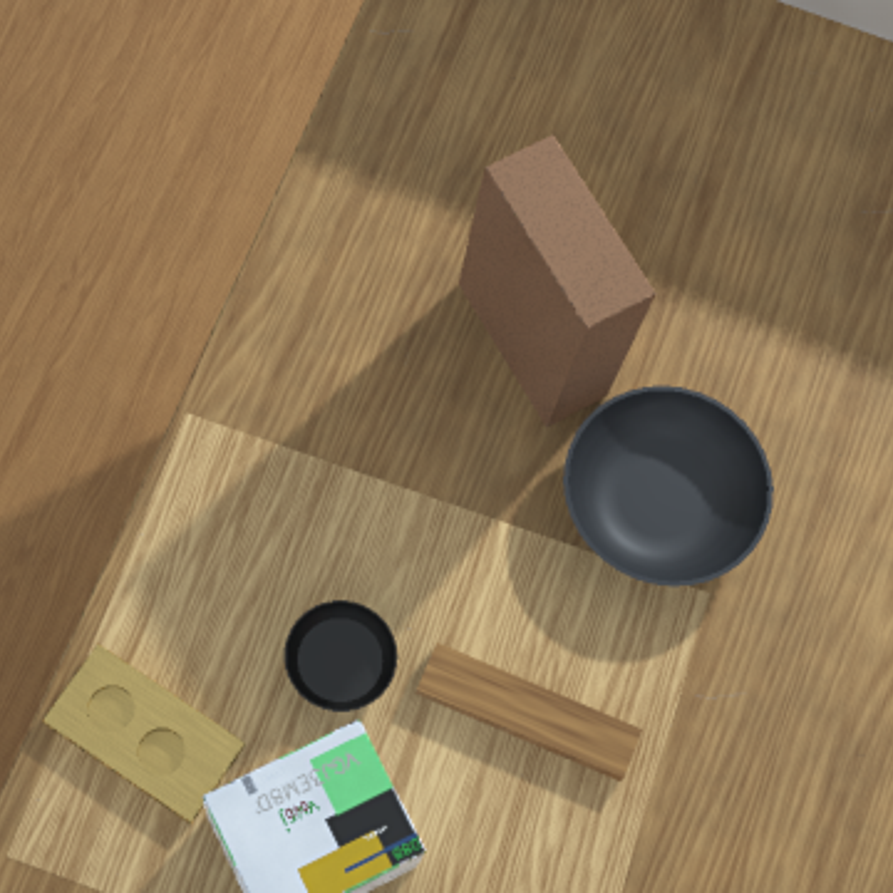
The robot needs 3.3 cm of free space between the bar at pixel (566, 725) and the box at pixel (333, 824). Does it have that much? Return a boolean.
true
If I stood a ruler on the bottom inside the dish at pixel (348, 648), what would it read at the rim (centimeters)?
1.2
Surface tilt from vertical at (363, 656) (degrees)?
90
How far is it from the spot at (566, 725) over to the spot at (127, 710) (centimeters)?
25.7
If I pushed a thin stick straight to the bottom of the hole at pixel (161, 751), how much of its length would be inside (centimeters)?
0.7
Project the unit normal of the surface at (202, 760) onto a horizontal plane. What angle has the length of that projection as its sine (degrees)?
0
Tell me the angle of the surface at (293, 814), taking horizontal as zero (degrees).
0
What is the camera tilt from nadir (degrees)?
20
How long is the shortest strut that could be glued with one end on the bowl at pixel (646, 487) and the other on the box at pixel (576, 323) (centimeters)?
1.0
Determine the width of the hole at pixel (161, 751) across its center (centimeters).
2.8
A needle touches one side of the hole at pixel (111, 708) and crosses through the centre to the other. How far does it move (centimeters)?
2.8
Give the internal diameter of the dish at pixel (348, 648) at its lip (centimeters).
6.5
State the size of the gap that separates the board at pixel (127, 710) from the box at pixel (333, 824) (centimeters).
0.5
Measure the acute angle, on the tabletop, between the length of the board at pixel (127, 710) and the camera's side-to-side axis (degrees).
32
